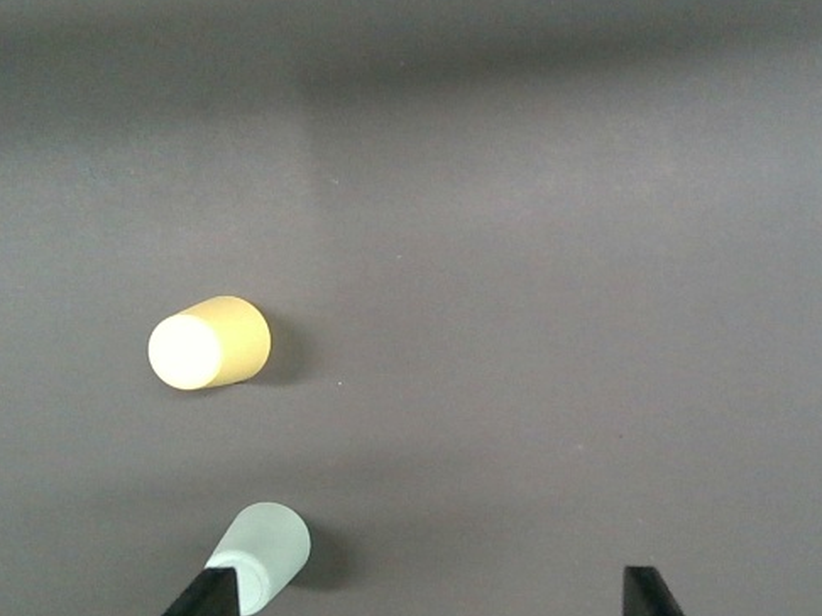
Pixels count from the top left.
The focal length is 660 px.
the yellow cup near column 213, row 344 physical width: 6.6 centimetres
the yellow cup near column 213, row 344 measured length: 9.9 centimetres
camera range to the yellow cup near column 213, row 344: 48.7 centimetres
